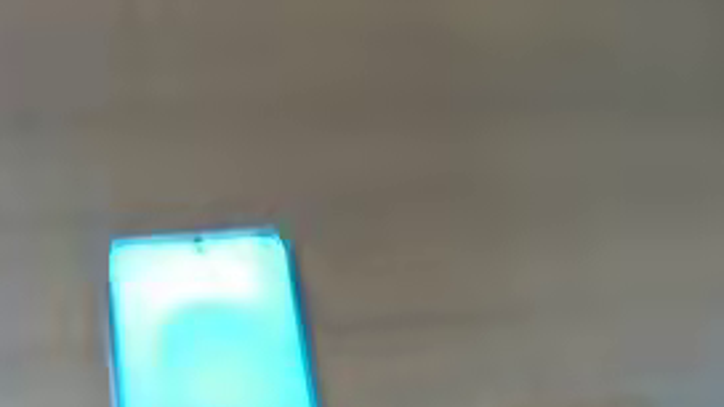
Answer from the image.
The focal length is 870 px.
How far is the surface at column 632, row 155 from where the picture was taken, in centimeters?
about 42.6 cm
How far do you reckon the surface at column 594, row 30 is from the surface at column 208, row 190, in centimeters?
about 22.7 cm
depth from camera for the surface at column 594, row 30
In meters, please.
about 0.456 m
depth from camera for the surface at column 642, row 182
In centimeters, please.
about 42.0 cm
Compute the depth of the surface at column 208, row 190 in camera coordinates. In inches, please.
about 14.2 in
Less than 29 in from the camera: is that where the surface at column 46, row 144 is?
yes
